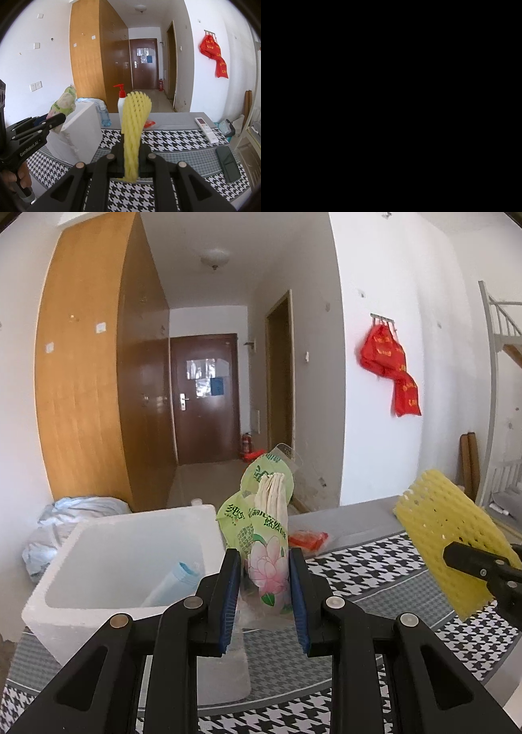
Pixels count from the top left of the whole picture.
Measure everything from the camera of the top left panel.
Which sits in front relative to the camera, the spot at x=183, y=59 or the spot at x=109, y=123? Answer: The spot at x=109, y=123.
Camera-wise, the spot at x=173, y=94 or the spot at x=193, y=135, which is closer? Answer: The spot at x=193, y=135.
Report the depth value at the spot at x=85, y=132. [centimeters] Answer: 26.3 cm.
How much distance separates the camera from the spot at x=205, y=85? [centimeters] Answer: 105.3 cm.
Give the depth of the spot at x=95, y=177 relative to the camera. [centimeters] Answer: 5.1 cm.
